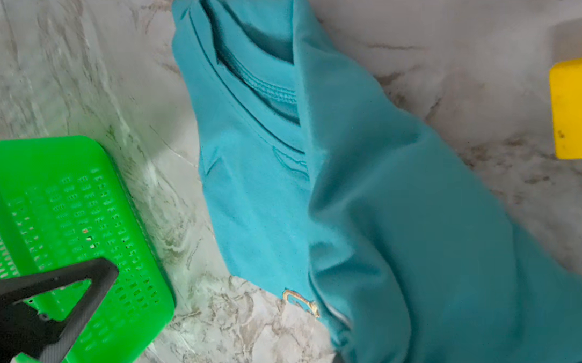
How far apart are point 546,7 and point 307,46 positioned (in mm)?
87

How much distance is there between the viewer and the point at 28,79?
18.54 inches

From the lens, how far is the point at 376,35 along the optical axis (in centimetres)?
15.5

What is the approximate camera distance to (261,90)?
0.19m

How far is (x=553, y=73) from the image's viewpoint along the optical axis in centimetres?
10.0

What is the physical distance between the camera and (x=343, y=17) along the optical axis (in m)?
0.16

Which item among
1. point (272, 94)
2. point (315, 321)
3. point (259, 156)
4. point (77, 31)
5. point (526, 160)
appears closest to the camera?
point (526, 160)

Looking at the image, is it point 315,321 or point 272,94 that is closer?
point 272,94

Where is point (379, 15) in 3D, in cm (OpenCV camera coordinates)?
(3.9, -6.8, 15.1)

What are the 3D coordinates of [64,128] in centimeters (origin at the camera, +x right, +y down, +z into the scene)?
(-23.7, -5.5, 45.2)

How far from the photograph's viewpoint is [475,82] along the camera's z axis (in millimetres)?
131

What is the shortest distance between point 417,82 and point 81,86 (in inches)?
13.48

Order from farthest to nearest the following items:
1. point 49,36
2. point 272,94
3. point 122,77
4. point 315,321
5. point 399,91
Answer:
1. point 49,36
2. point 122,77
3. point 315,321
4. point 272,94
5. point 399,91

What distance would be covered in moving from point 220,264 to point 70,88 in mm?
226

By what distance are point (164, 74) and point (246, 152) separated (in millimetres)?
108

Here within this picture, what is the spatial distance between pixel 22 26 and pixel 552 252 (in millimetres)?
506

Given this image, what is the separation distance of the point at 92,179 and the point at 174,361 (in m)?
0.25

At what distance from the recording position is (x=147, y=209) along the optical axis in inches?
15.20

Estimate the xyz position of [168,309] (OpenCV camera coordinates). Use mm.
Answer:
(-118, 120, 409)

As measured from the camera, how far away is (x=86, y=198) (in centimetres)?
36.6

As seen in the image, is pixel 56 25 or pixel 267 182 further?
pixel 56 25

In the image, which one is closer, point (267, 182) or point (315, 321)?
point (267, 182)

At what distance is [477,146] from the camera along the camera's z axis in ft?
0.46
